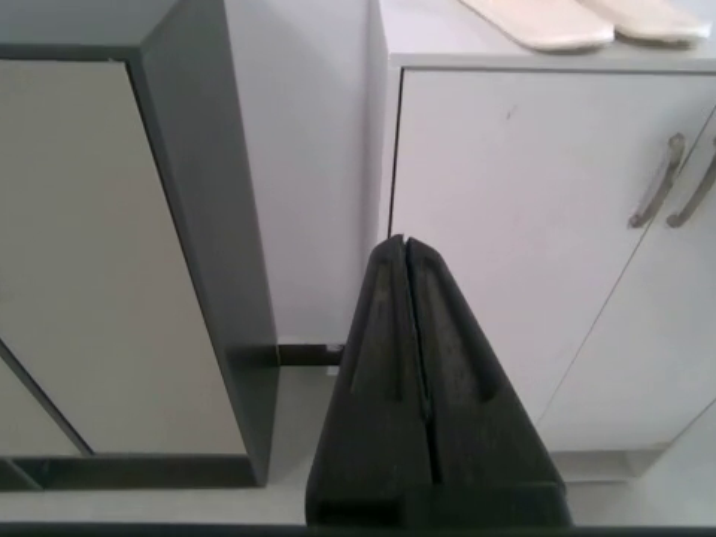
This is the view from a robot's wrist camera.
Any idea how far the surface at column 30, row 393 is from the white cabinet at column 516, row 224?
Just about 57.1 centimetres.
checking depth order, the surface at column 30, row 393 or the surface at column 140, row 260 nearer the camera?
The surface at column 140, row 260, I think.
The surface at column 231, row 319 from the surface at column 140, row 260, distance?
Somewhere around 15.4 centimetres.
Of the surface at column 41, row 451 and the white cabinet at column 516, row 224, which one is farther from the camera?
That's the surface at column 41, row 451.
How much more depth does the surface at column 231, row 319 have than the surface at column 178, row 218?
The gap is 15.8 centimetres.
Tell me how far into the scene the surface at column 146, row 167 sits, measured from the camera.
Close to 36.9 centimetres.
